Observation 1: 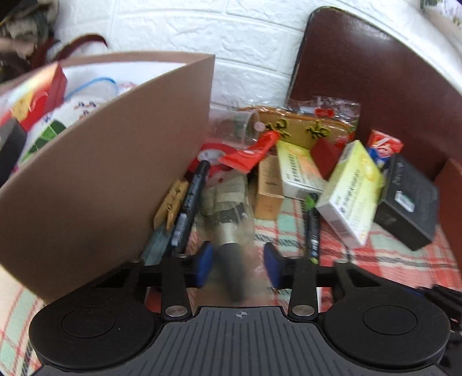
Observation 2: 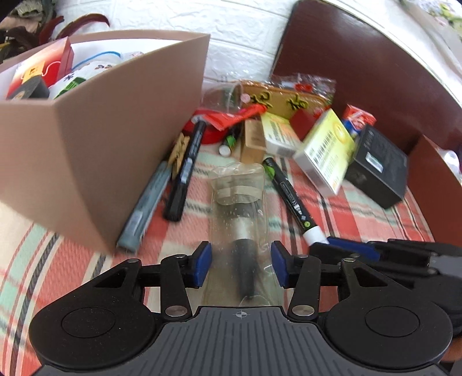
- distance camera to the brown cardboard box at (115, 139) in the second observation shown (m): 0.10
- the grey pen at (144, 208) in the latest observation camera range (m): 0.16
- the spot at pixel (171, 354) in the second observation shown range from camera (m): 0.04
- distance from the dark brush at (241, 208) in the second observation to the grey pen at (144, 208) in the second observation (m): 0.08
